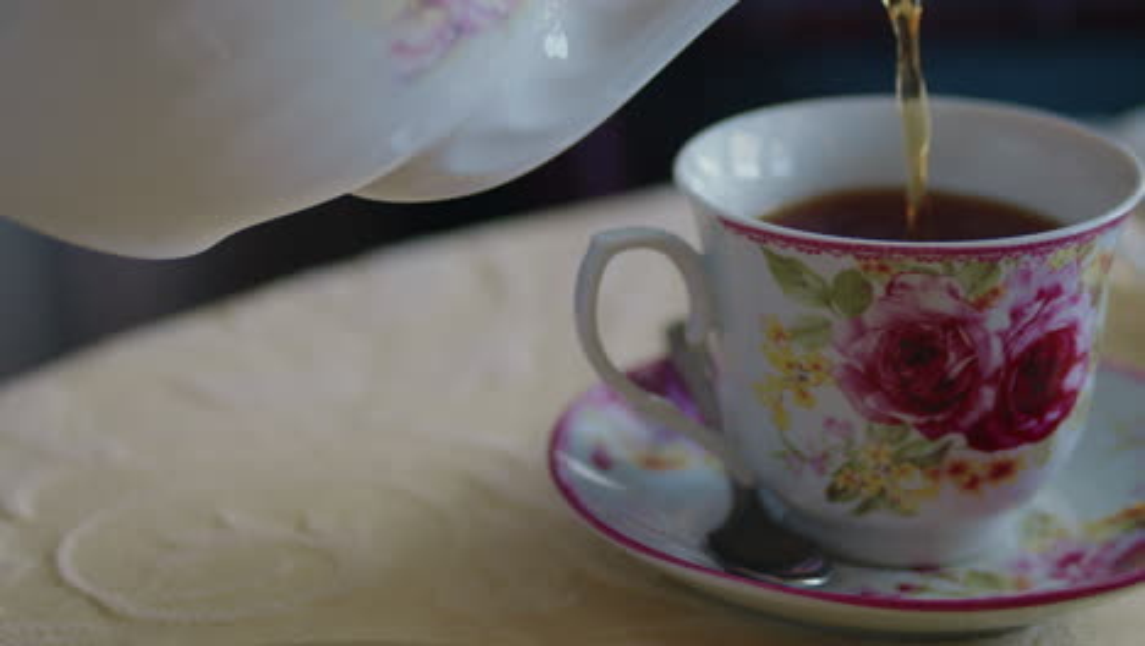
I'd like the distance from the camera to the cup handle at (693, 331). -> approx. 42.4 cm
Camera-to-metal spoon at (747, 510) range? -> approx. 42.4 cm
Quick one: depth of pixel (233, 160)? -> approx. 34.3 cm
